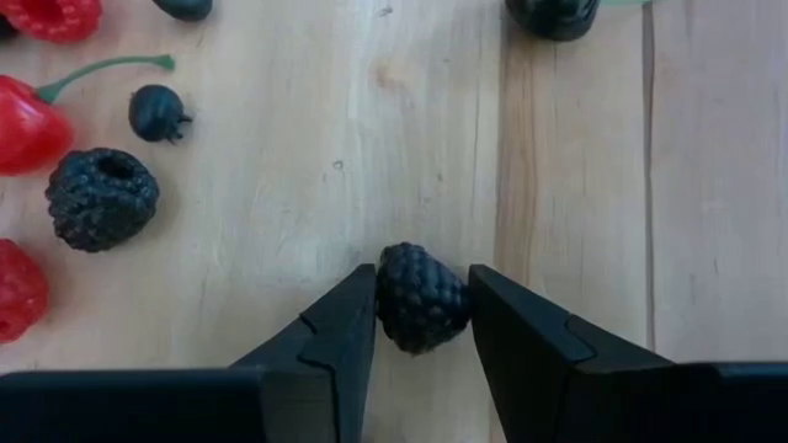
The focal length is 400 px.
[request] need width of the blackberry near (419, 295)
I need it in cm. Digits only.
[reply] 2.6
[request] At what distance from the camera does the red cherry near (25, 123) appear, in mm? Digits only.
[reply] 96
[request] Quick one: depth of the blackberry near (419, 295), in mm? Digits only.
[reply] 97
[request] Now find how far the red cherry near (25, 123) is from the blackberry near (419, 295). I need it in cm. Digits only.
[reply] 10.4
